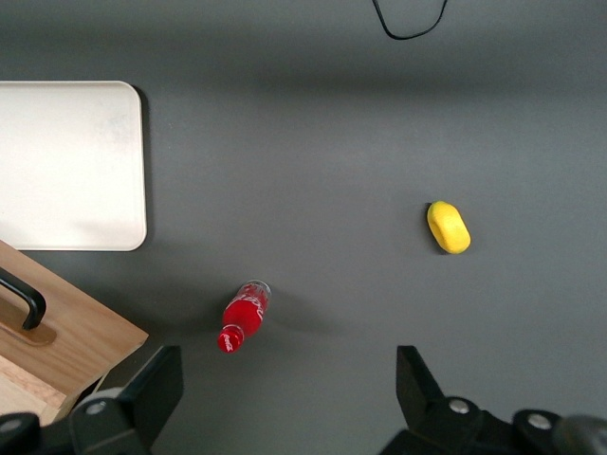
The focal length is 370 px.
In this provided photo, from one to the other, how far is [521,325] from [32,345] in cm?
67.7

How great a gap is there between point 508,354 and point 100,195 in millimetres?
736

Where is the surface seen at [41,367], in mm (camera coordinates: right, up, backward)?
(-231, -121, -314)

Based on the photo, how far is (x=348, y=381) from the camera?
0.628m

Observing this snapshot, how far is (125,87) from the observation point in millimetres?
573

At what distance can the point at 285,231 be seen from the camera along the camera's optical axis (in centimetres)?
59.9

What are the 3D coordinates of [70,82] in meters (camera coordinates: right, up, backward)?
(-0.375, 0.229, -0.571)

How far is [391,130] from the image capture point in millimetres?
579

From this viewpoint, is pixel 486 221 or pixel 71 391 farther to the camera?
pixel 486 221

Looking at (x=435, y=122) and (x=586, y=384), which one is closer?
(x=435, y=122)

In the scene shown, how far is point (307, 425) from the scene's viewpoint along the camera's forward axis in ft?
2.093

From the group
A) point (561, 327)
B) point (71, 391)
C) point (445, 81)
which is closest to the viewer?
point (71, 391)

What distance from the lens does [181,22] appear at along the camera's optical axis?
0.563 meters

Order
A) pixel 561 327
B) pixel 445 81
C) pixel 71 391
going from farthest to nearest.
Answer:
pixel 561 327, pixel 445 81, pixel 71 391

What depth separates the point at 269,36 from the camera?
1.853 feet

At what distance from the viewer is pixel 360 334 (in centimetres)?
61.8

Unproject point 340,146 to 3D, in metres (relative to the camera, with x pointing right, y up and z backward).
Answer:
(0.051, 0.130, -0.583)

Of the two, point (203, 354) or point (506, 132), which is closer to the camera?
point (506, 132)

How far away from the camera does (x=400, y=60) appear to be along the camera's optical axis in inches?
22.33

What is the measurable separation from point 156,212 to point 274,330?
27.6 centimetres

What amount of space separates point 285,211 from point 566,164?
18.09 inches

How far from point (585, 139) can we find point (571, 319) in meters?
0.299

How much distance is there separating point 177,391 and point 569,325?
69.3 centimetres
